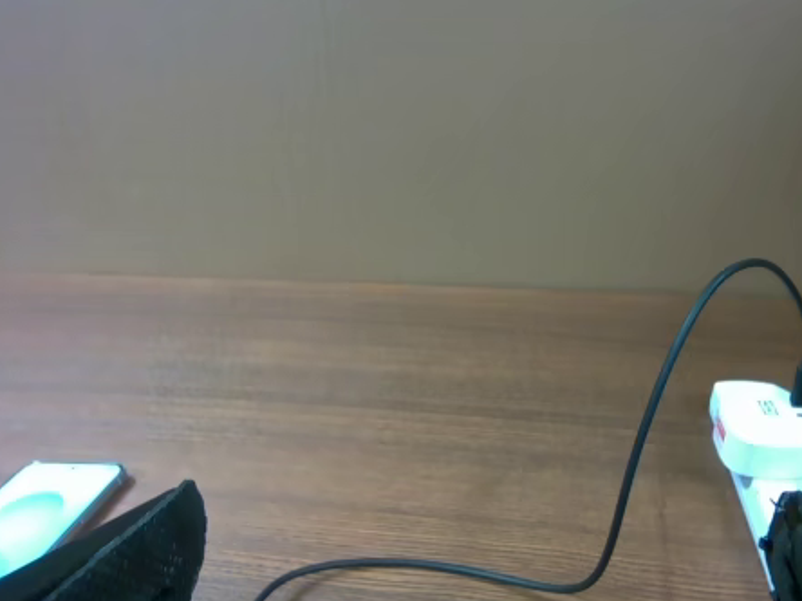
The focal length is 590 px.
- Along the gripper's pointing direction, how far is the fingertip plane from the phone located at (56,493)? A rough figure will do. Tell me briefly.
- Approximately 196 mm.
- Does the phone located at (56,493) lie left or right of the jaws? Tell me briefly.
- Left, that's it.
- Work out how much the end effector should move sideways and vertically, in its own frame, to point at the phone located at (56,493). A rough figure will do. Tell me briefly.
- Move the gripper 260 mm left and 177 mm down.
